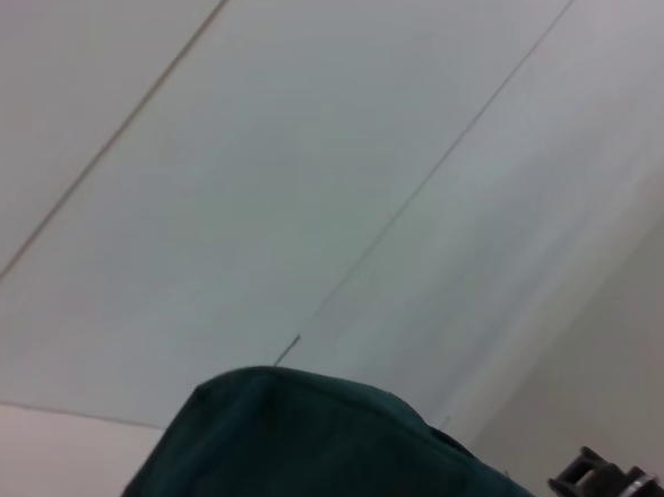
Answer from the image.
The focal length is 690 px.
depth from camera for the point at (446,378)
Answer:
121.5 centimeters
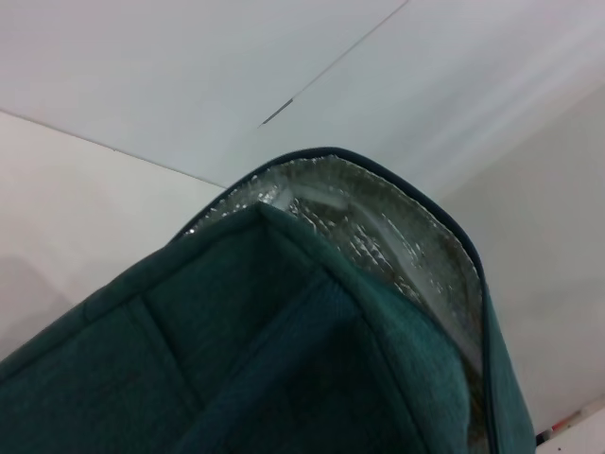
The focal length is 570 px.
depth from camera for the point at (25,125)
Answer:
43.8 centimeters
